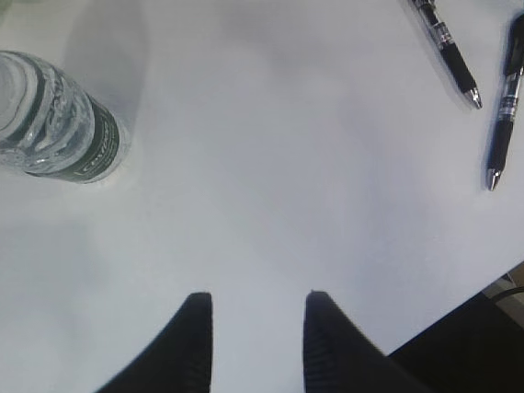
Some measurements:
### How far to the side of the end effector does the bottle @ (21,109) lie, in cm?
left: 11.0

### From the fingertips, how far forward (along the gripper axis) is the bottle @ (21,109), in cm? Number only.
11.5

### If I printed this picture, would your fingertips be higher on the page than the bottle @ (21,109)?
no

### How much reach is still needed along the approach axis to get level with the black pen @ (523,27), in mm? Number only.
279

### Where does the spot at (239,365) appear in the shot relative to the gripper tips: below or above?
below

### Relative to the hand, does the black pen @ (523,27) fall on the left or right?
right

